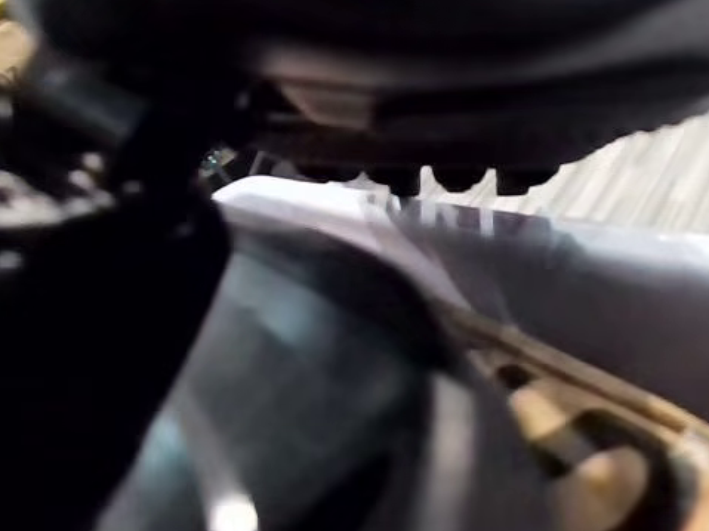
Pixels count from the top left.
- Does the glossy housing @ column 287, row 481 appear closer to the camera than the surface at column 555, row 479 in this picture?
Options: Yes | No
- No
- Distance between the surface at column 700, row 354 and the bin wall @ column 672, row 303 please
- 0.013 meters.
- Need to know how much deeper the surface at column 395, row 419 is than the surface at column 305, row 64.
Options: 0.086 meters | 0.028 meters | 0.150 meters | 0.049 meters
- 0.049 meters
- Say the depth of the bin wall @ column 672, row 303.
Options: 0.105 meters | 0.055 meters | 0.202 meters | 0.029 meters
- 0.105 meters
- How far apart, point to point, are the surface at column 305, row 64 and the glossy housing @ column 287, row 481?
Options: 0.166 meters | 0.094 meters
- 0.094 meters
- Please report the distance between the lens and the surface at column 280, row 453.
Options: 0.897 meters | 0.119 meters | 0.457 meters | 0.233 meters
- 0.119 meters
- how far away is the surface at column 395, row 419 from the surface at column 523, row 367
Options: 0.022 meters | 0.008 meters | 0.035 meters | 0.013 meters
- 0.035 meters
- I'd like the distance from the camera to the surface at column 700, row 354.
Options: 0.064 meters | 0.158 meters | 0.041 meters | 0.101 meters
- 0.101 meters
